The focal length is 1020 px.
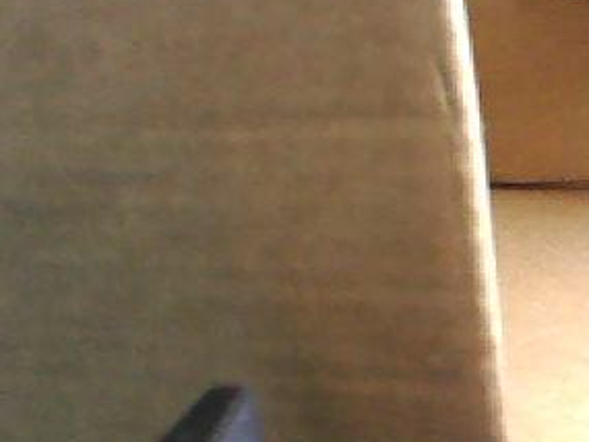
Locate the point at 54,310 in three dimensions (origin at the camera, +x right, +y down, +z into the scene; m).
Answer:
(-0.031, 0.012, 0.142)

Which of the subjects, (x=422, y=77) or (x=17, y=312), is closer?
(x=422, y=77)

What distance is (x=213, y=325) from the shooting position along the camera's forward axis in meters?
0.129

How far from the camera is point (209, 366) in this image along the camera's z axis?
132 millimetres

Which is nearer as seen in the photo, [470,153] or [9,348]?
[470,153]

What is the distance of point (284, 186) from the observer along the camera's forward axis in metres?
0.116

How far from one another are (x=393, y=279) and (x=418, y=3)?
0.031 metres

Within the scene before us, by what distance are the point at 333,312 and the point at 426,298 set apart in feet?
0.040

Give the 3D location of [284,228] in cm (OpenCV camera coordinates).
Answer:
(-0.1, 0.1, 11.9)

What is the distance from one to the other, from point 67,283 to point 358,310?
0.139 ft

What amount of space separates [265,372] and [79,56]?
0.144 ft

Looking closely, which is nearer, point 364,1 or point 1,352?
point 364,1

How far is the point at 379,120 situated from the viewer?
108 millimetres

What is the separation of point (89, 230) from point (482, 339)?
0.052m

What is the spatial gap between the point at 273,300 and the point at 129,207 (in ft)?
0.071

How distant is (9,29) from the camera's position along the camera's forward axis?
0.127 metres

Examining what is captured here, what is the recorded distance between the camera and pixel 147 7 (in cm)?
11.6

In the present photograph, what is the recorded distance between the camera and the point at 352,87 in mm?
108

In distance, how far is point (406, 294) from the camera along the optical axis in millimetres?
114

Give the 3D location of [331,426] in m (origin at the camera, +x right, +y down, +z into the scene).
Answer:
(0.005, 0.025, 0.126)

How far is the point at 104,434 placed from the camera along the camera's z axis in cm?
14.7
